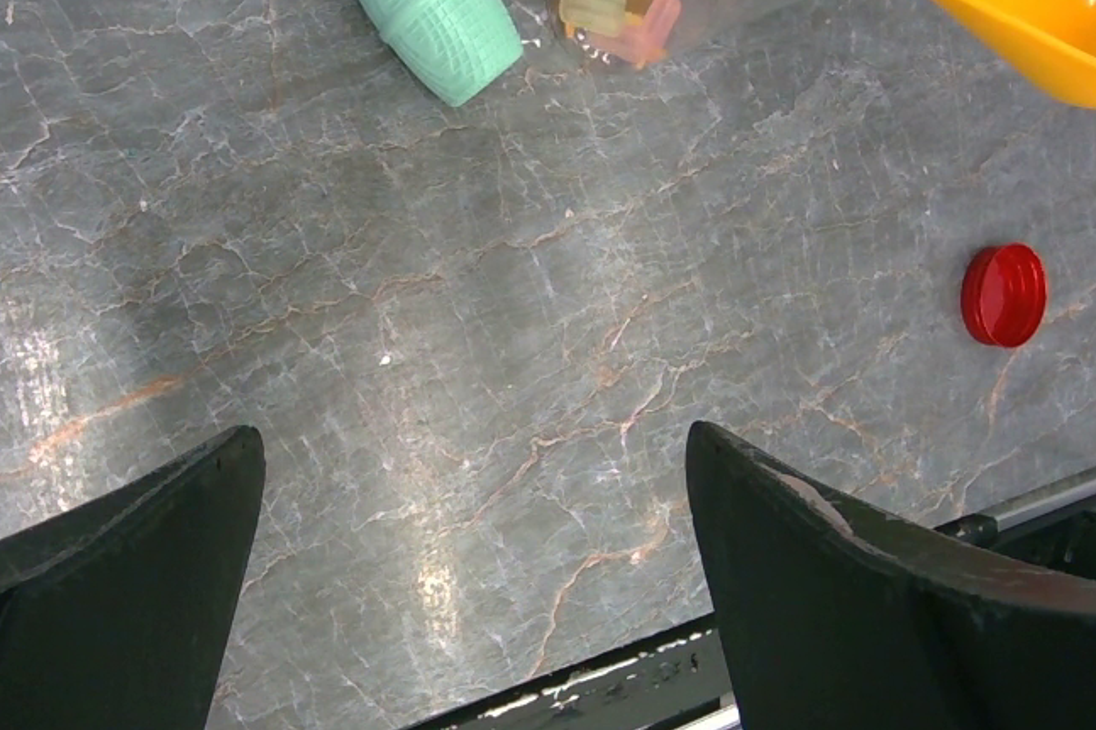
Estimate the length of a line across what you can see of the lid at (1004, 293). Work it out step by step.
True span ≈ 6.2 cm
Edges: (1004, 246), (1004, 346)
Apparent span = 346 - 246 = 100 px
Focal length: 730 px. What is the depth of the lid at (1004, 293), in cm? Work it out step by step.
Distance = focal length · true span / apparent span = 730 · 6.2 / 100 = 45.3 cm
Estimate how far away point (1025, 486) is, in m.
0.484
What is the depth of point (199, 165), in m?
0.266
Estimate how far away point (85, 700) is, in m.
0.082
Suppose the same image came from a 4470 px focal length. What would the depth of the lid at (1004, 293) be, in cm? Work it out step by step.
Distance = focal length · true span / apparent span = 4470 · 6.2 / 100 = 277.1 cm
